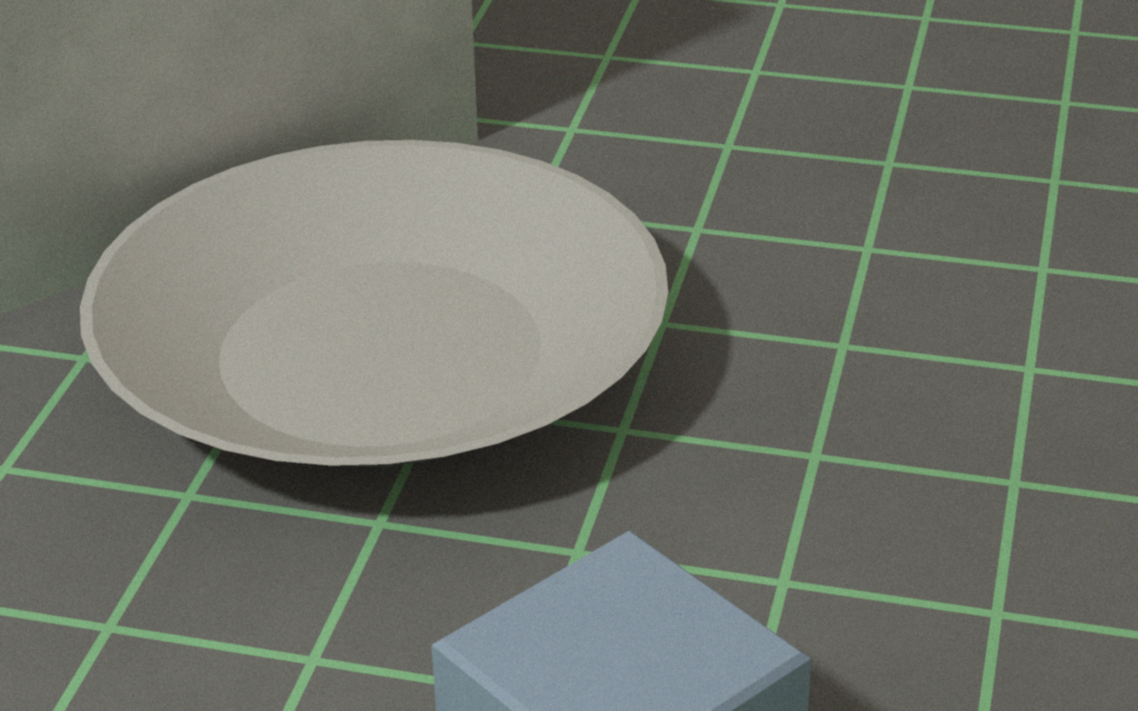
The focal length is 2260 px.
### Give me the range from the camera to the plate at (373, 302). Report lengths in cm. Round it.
61 cm

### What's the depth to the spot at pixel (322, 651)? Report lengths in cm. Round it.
50 cm

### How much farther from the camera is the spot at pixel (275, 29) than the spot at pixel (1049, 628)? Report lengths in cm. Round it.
12 cm

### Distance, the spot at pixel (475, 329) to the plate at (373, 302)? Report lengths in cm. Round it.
3 cm

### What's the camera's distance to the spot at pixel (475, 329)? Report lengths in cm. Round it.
60 cm

